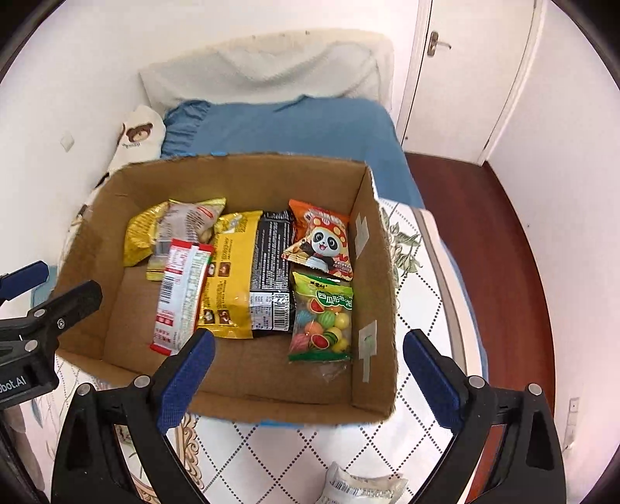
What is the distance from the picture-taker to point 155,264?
24.8 cm

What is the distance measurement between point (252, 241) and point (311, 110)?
1027mm

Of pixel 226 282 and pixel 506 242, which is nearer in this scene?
pixel 226 282

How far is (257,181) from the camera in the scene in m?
0.274

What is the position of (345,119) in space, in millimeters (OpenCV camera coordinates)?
(159, -648, 985)

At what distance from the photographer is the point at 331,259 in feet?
0.864

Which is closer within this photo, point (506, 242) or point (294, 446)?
point (294, 446)

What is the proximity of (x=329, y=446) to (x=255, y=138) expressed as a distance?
1.026 m

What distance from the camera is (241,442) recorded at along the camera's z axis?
0.653 feet

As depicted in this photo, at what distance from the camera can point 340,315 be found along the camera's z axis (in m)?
0.235

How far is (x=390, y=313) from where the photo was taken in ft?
0.551

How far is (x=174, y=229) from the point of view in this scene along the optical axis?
0.250 m

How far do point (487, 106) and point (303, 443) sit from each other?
182.6 centimetres

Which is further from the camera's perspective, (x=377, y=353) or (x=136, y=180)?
(x=136, y=180)

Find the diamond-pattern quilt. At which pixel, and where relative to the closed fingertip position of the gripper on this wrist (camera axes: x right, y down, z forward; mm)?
(310, 449), offset (-1, 158, 68)

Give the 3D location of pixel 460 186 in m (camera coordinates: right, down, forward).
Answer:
(0.992, -0.490, 1.354)

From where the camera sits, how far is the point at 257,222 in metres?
0.277

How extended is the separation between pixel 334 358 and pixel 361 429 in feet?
0.290
